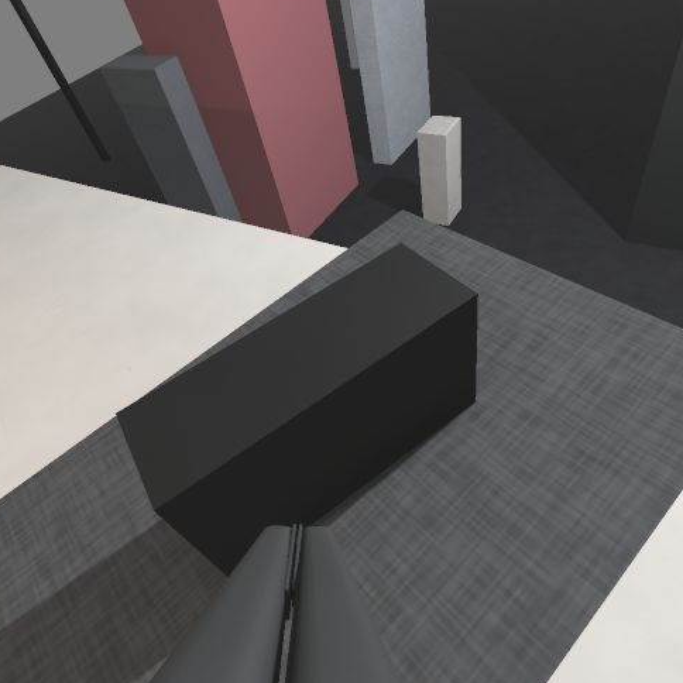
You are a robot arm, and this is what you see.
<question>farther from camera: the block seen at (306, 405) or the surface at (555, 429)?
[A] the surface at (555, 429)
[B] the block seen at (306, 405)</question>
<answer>A</answer>
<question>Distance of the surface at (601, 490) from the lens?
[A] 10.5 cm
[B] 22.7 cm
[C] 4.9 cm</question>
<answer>B</answer>
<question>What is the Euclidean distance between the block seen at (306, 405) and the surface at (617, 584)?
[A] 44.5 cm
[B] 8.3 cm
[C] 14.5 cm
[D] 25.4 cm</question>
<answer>C</answer>
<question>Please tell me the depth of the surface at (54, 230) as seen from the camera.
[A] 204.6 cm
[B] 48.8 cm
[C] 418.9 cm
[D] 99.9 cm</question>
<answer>B</answer>
